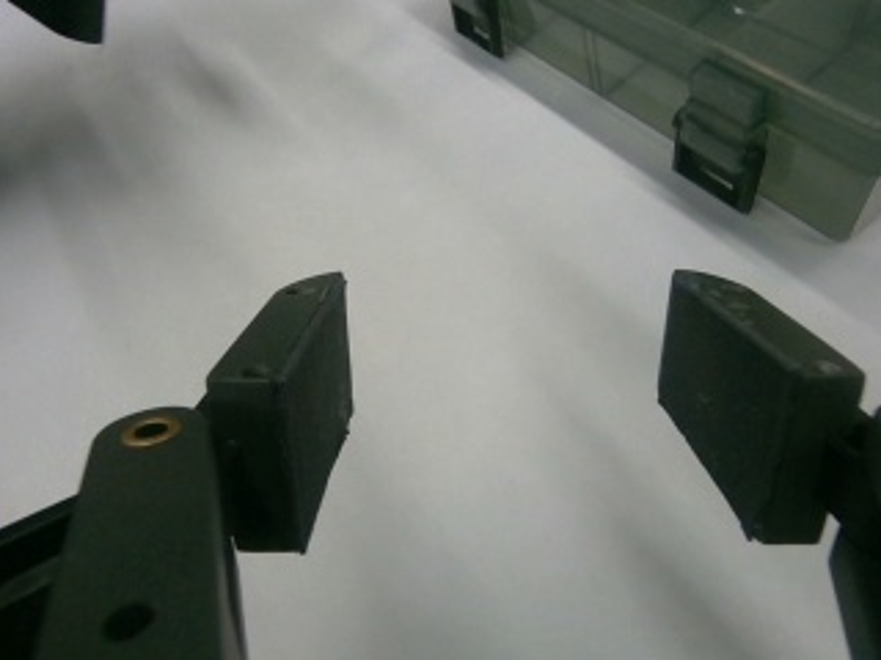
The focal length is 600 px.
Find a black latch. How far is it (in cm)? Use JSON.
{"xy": [719, 158], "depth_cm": 16.5}
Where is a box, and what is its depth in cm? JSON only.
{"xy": [816, 97], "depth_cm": 13.7}
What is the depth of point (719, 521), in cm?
14.2
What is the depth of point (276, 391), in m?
0.07
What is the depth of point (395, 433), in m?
0.18
